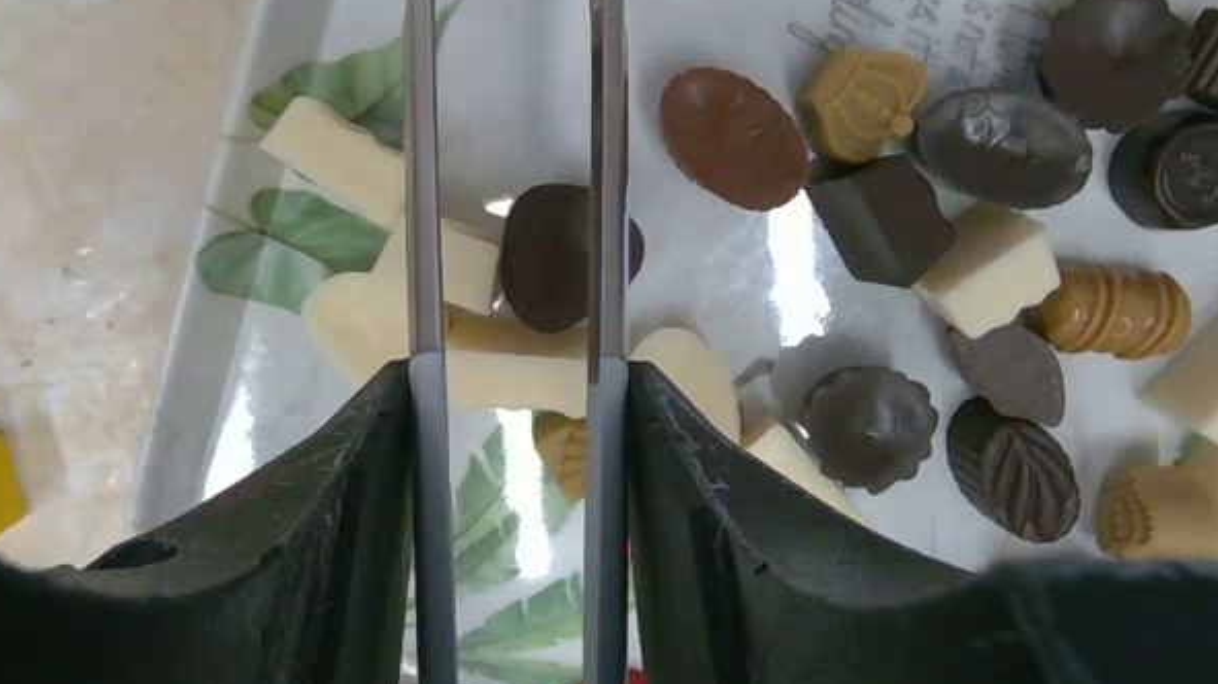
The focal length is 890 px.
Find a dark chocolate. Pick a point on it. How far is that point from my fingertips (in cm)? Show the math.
Where the fingertips would meet: pixel (525, 380), depth ≈ 14.9 cm
Dark chocolate: pixel (1115, 54), depth ≈ 18.3 cm
Ahead = object depth - fingertip depth = 18.3 - 14.9 = 3.4 cm
Right of the fingertips ≈ 12.2 cm
Down from the fingertips ≈ -6.2 cm
Total distance = √(ahead² + right² + down²) = √(3.4² + 12.2² + (-6.2)²) = 14.1 cm
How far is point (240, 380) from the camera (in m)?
0.23
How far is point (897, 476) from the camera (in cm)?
20.2
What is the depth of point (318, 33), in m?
0.21
